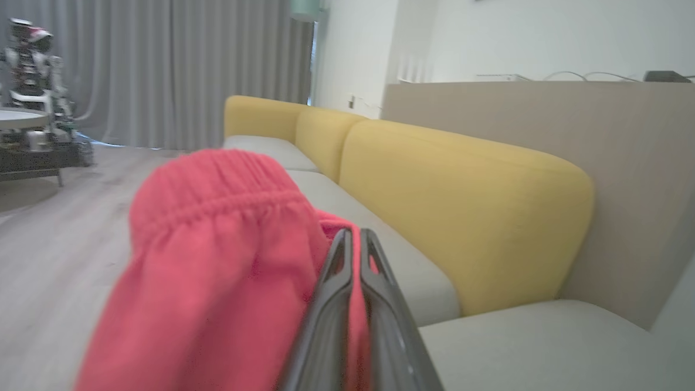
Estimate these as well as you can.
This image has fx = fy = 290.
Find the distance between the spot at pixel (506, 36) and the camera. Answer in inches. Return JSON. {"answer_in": 49.7}
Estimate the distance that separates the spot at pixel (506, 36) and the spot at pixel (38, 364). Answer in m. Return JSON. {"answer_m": 1.966}
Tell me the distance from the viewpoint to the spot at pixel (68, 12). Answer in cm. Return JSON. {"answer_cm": 217.2}
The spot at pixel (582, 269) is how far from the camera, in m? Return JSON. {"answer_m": 0.724}
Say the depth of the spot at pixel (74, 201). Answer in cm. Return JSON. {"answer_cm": 148.2}
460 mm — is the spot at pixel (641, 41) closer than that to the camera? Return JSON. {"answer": false}
